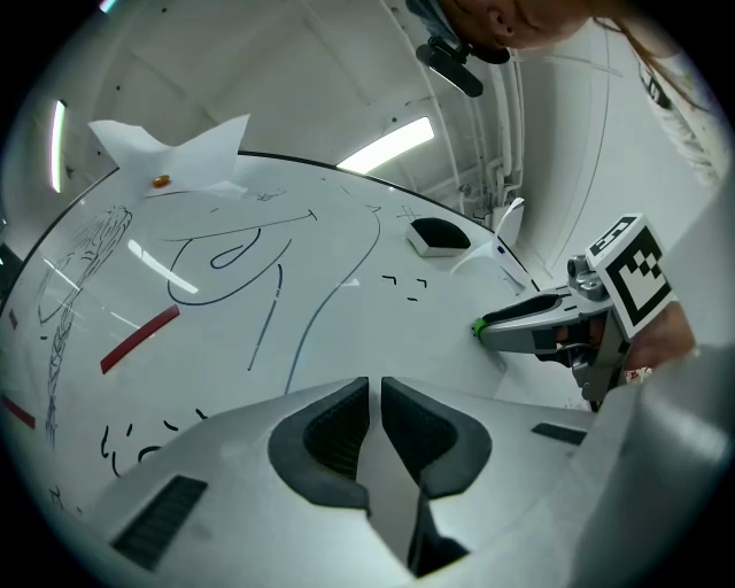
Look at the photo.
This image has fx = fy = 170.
(1) I'd like the distance from the camera to the surface at column 330, row 195. I need it in m. Just the number.
Solution: 0.249
(2) For my depth test, please say which of the surface at column 261, row 206 and the surface at column 316, row 408 is the farther object.
Solution: surface at column 261, row 206
(3) Give me the depth of the surface at column 312, row 295. I need it in m. Just the number.
Solution: 0.138
